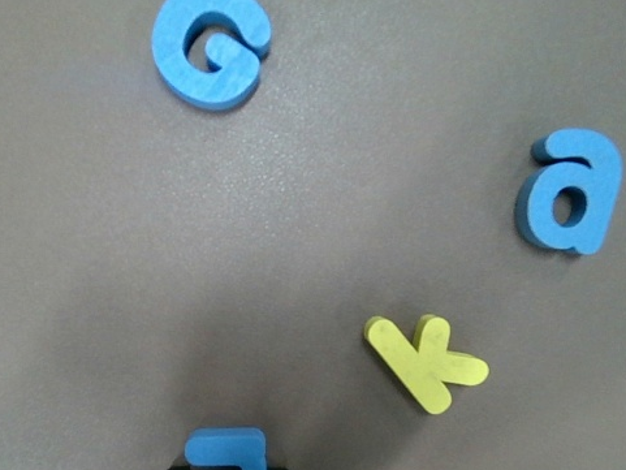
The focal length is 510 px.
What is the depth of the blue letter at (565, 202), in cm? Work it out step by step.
Physical size ≈ 3.2 cm
Edge pixels: (553, 247), (586, 131)
Size in pixels = √((586 - 553)² + (247 - 131)²) = 121 px
Distance from the camera = focal length · physical size / size in pixels = 510 · 3.2 / 121 = 13.5 cm
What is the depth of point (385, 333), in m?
0.14
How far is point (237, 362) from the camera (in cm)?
15.3
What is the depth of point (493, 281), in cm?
15.0
